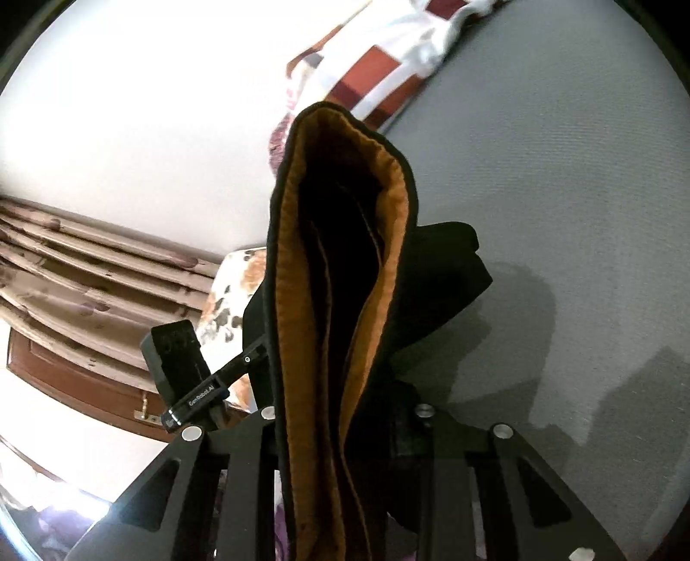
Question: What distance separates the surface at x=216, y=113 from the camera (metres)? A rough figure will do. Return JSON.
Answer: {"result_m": 0.50}

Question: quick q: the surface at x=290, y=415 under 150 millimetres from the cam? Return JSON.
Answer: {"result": true}

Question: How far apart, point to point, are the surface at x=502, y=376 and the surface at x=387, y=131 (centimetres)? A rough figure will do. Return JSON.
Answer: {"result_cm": 38}

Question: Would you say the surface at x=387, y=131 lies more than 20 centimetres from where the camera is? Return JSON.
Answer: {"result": true}

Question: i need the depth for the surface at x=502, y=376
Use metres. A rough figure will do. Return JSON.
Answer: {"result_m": 0.12}

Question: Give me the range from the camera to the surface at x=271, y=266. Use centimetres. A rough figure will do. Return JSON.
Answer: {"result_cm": 6}

